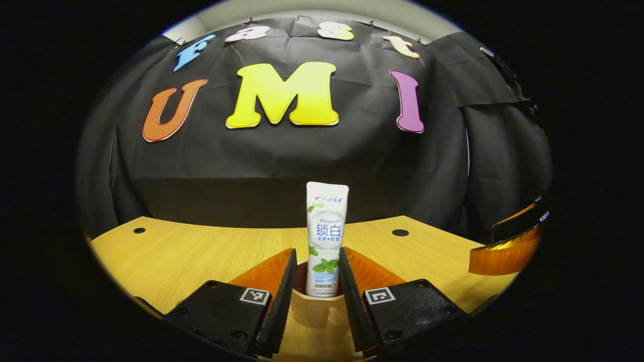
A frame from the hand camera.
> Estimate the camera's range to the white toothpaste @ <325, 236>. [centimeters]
Around 12.5 centimeters
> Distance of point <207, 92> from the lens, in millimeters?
Around 354 millimeters
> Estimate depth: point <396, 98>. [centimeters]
Around 44.3 centimeters
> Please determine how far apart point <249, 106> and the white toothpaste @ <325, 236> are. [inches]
Around 18.5 inches
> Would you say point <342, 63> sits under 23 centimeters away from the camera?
No
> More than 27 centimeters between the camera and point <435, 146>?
Yes
